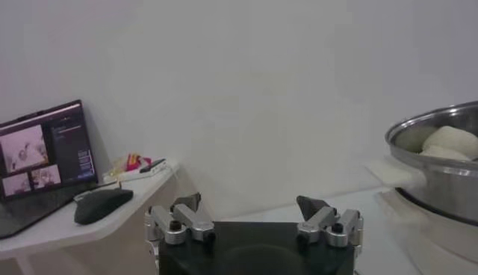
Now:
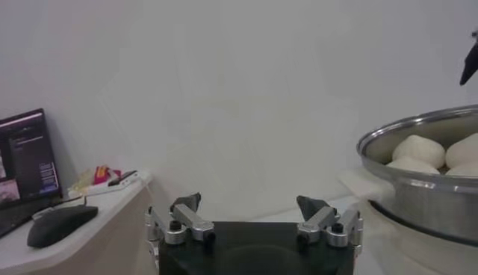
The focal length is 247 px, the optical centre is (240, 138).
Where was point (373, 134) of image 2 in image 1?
[403, 125]
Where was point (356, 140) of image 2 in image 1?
[384, 131]
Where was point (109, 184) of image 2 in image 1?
[140, 171]
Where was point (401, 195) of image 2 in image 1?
[433, 183]
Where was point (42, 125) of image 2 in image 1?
[81, 116]
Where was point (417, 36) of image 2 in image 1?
[453, 24]
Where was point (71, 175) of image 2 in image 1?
[106, 162]
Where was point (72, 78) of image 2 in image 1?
[107, 70]
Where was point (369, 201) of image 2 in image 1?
[398, 189]
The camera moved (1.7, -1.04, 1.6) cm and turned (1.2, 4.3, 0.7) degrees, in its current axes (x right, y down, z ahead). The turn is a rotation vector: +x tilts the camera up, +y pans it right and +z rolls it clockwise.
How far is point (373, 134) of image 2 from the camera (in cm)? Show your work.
Match in image 1: (403, 125)
Lens distortion: small
Without the rotation = (403, 125) rotated by (-1.2, -4.3, -0.7) degrees = (377, 129)
Disparity in y = 129 - 134 = -5 px, too small to triangulate
Estimated depth ≈ 42.7 cm
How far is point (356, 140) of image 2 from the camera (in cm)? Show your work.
Match in image 1: (384, 131)
Lens distortion: small
Without the rotation = (384, 131) rotated by (-1.2, -4.3, -0.7) degrees = (360, 135)
Disparity in y = 135 - 140 = -5 px, too small to triangulate
Estimated depth ≈ 63.5 cm
